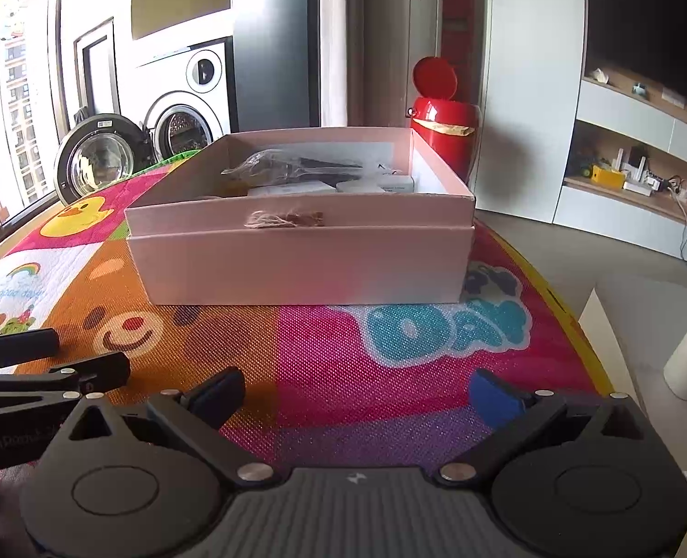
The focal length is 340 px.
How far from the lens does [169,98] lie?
122.0cm

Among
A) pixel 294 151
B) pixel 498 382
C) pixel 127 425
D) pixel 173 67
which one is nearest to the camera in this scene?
pixel 127 425

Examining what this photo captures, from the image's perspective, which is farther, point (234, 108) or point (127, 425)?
point (234, 108)

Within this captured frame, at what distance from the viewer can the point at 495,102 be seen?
1.296 metres

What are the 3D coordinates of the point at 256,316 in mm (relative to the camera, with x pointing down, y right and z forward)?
(22, -50, 195)

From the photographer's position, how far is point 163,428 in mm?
71

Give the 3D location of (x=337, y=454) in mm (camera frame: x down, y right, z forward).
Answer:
(70, -3, 125)

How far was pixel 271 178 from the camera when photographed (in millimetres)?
294

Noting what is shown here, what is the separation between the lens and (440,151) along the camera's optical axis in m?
1.098

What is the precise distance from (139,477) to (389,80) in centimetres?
145.2

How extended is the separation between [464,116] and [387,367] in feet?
3.638

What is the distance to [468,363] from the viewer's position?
0.162 m

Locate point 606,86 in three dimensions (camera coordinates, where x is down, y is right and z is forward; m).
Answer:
(-0.905, 1.192, 1.037)

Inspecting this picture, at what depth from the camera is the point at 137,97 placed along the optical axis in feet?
4.165

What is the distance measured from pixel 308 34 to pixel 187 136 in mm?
752

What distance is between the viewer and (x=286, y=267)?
0.184 metres

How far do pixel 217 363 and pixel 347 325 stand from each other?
0.241 feet

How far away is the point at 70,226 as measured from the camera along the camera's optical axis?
1.065ft

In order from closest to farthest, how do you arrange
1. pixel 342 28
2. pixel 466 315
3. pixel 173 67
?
pixel 466 315
pixel 342 28
pixel 173 67

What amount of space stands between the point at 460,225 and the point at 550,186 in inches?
63.16

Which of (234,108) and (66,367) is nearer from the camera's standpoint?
(66,367)

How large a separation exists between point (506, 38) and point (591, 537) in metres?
1.673

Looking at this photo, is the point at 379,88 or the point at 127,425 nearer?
the point at 127,425
